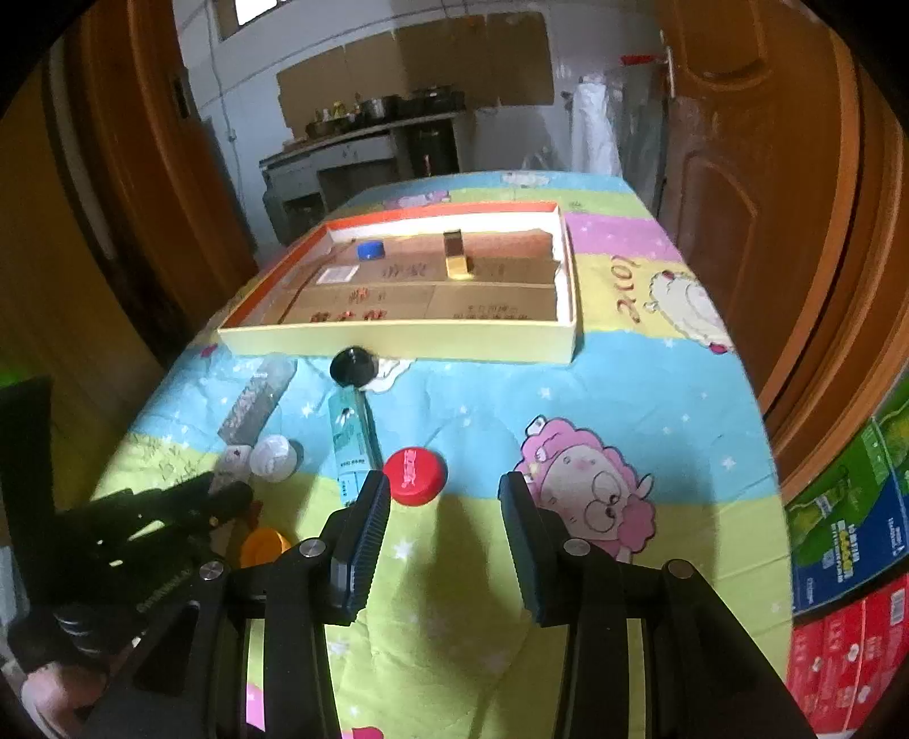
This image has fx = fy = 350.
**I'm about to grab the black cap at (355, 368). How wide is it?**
Roughly 30 millimetres.

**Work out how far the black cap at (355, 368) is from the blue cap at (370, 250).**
Roughly 186 millimetres.

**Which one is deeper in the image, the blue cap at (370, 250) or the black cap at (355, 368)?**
The blue cap.

